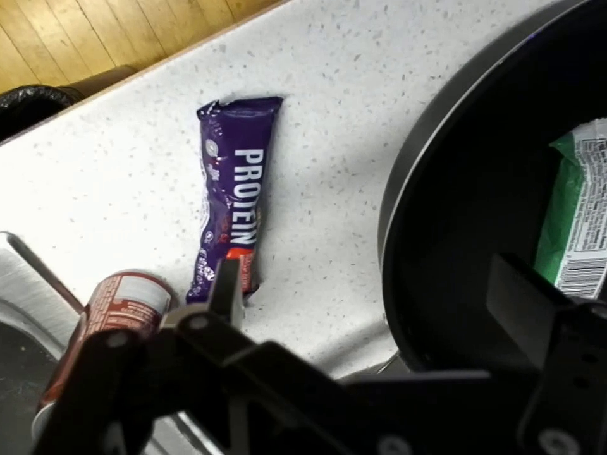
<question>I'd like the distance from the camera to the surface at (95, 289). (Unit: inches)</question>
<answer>11.4</answer>
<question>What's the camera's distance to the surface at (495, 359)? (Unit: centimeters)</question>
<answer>34.6</answer>
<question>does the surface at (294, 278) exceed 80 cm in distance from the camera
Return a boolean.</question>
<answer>false</answer>
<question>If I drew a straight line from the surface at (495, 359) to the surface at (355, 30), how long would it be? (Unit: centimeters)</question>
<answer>25.1</answer>
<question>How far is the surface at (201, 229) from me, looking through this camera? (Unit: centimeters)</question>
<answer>29.0</answer>
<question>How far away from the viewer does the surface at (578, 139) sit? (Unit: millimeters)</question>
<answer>277</answer>
